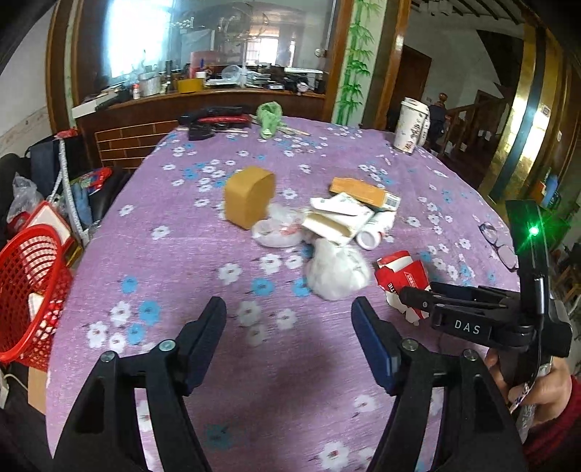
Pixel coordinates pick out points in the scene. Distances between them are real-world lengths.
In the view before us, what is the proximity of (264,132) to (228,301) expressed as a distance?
0.460 meters

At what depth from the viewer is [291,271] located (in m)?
0.233

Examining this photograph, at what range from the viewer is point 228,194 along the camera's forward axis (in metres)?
0.237

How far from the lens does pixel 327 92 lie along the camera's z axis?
753mm

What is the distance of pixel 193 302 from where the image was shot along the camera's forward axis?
189mm

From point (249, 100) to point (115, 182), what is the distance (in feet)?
2.151

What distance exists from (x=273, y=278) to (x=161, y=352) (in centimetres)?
16.0

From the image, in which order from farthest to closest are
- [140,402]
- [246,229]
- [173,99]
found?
1. [173,99]
2. [246,229]
3. [140,402]

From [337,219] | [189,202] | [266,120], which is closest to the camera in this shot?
[337,219]

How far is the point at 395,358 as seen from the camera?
0.224 ft

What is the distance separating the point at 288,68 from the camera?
0.748m

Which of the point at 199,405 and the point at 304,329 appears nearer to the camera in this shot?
the point at 199,405

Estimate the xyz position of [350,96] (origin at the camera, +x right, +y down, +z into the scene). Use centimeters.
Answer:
(29.5, -70.6, 88.7)

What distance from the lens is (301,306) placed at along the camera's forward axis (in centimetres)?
20.5

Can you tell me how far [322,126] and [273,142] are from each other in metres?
0.271

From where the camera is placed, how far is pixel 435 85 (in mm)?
2996

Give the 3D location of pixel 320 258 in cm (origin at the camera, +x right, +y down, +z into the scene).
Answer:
(2.9, 1.5, 20.3)

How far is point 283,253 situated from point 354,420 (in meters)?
0.185

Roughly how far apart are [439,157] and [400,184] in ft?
9.496

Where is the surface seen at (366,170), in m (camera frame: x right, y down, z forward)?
(0.166, -0.156, 0.448)

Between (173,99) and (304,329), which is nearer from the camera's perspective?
(304,329)

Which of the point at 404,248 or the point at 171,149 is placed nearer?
the point at 404,248

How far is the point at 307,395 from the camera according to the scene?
0.476 ft
